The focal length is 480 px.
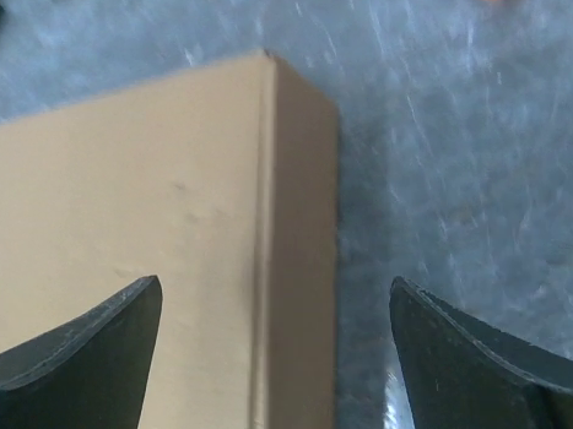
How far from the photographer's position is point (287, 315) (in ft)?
0.582

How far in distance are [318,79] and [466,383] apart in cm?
18.5

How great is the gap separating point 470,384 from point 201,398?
113 millimetres

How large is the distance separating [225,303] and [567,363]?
0.117 meters

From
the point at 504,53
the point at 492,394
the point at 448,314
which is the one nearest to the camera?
the point at 492,394

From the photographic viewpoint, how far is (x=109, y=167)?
0.219 meters

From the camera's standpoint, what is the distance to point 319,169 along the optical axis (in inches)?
8.17

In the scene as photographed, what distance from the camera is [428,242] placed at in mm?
204

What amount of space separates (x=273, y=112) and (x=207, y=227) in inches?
1.97

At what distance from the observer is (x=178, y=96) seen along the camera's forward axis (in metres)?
0.203

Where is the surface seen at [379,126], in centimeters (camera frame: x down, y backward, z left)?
(-4.1, -22.3, -4.3)

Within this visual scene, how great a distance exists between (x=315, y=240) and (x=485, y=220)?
2.71 inches

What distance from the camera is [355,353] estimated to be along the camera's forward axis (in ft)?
0.696

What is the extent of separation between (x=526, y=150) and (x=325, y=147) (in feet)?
0.269

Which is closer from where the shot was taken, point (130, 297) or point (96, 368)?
point (96, 368)

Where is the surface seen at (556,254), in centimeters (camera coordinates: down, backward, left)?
(1.5, -18.0, -10.1)

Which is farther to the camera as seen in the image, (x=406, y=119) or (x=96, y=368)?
(x=406, y=119)

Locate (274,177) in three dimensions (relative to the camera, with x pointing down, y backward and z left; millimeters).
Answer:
(-14, -176, 4)

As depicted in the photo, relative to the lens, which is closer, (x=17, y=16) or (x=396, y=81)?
(x=396, y=81)

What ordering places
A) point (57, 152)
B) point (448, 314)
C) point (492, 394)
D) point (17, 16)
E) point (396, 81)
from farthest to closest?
point (17, 16) → point (57, 152) → point (396, 81) → point (448, 314) → point (492, 394)

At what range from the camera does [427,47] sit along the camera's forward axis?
217 millimetres

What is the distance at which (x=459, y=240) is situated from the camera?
198 mm

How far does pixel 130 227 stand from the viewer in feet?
0.675
